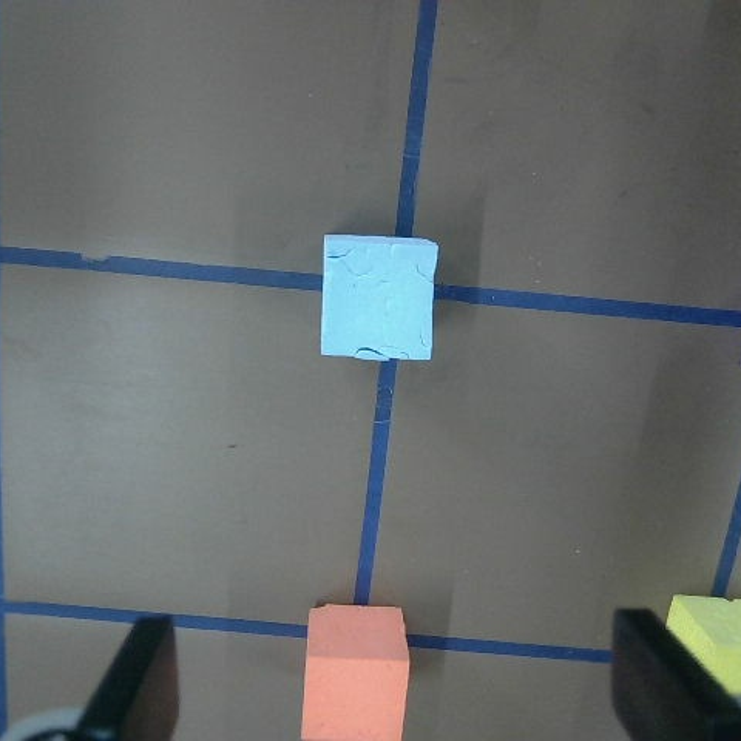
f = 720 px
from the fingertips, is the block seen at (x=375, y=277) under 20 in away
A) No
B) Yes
B
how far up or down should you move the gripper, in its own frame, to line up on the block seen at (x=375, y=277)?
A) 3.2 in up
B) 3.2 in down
A
